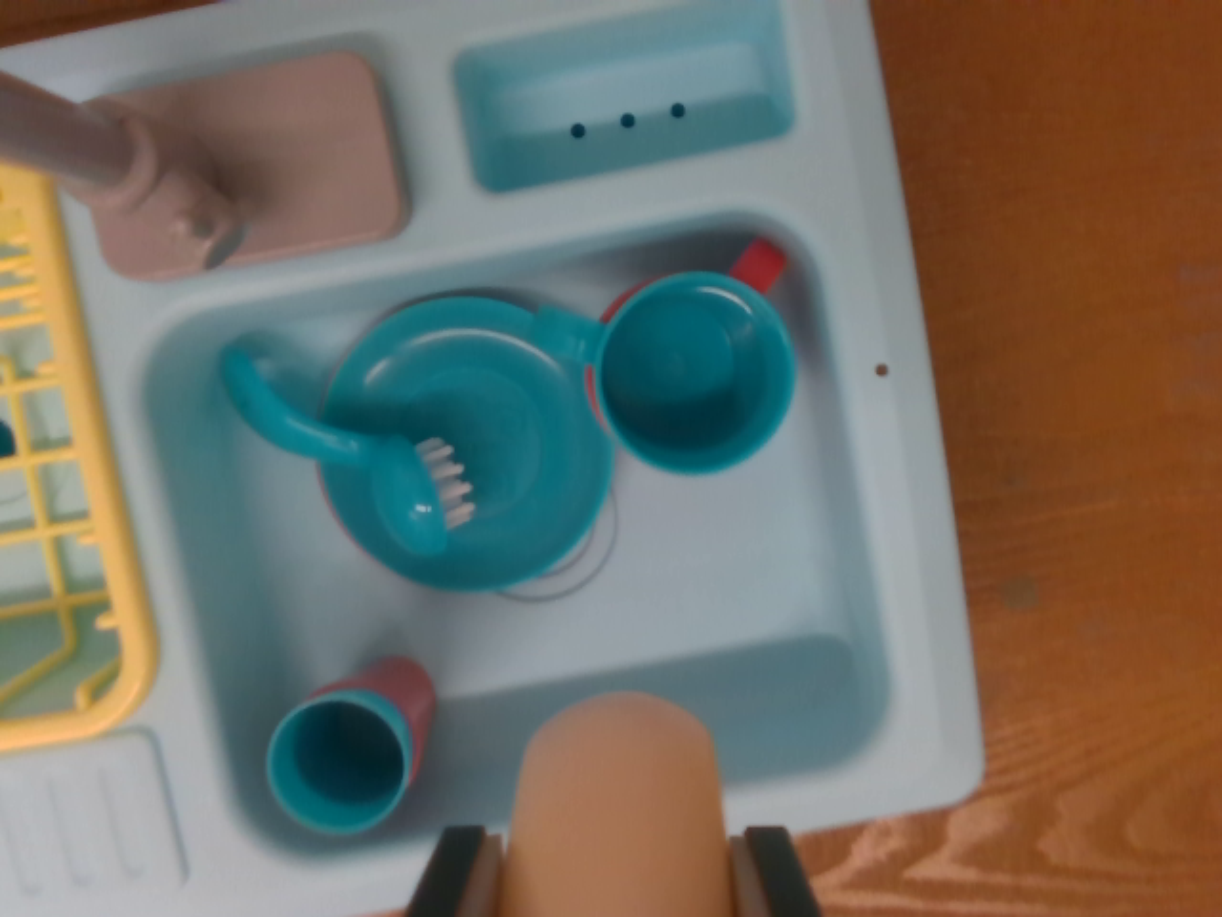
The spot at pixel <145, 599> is 10.0 centimetres above the table.
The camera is 43.2 centimetres above the table.
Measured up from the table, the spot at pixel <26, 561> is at 3.9 centimetres.
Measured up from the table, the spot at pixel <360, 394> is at 4.6 centimetres.
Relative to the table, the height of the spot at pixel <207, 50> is 9.5 centimetres.
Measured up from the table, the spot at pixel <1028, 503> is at 0.0 centimetres.
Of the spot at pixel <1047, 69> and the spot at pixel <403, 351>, the spot at pixel <403, 351> is higher.
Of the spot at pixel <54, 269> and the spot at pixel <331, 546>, the spot at pixel <331, 546> is lower.
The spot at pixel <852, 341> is 9.8 centimetres above the table.
